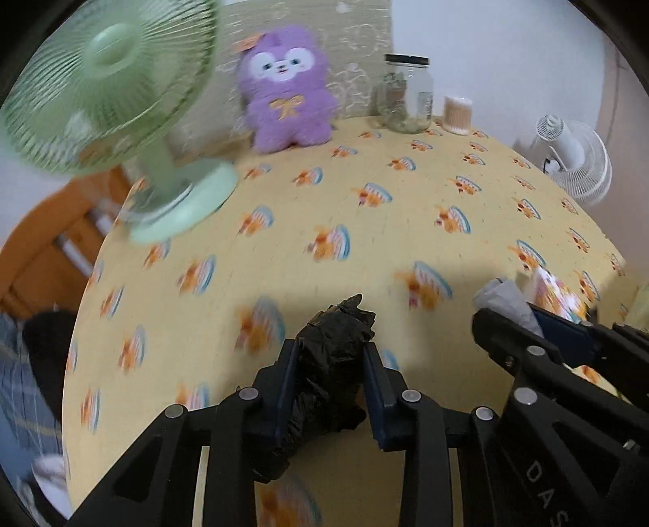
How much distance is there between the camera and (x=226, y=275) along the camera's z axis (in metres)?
0.19

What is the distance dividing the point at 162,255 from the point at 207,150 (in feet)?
0.86

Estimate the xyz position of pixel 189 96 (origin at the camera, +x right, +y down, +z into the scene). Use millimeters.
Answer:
(-128, -174, 157)

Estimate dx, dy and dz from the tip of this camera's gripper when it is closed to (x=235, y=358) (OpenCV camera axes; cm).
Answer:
(-5.9, 1.4, 1.8)

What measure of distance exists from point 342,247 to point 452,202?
130 millimetres

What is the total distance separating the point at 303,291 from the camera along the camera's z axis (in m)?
0.18

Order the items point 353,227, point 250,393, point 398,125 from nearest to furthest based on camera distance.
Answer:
point 250,393 → point 353,227 → point 398,125

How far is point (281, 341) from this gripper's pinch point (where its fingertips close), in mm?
37

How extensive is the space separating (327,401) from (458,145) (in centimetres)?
40.6

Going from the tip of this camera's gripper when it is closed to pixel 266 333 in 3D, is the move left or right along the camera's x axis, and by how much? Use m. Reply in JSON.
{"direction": "left", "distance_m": 0.040}

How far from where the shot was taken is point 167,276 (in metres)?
0.20

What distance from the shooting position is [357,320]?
122 mm

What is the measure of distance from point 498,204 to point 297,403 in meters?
0.28

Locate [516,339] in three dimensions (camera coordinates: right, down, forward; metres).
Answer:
(0.077, 0.023, 0.079)

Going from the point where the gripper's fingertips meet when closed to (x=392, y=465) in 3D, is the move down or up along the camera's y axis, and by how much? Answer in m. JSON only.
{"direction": "down", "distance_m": 0.061}

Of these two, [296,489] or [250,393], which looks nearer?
[250,393]

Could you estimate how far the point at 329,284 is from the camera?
177 millimetres

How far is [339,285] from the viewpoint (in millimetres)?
175

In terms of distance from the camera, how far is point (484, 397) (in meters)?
0.12

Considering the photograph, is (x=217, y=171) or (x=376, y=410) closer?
(x=376, y=410)

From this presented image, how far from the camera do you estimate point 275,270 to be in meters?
0.19

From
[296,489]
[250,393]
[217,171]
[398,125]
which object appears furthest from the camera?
[398,125]

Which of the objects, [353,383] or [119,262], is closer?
[353,383]

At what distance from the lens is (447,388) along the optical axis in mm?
124

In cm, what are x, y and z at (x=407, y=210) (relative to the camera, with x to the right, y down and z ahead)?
(7.5, -6.9, 22.0)

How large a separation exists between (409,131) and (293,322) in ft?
1.22

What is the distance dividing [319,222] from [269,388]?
166 mm
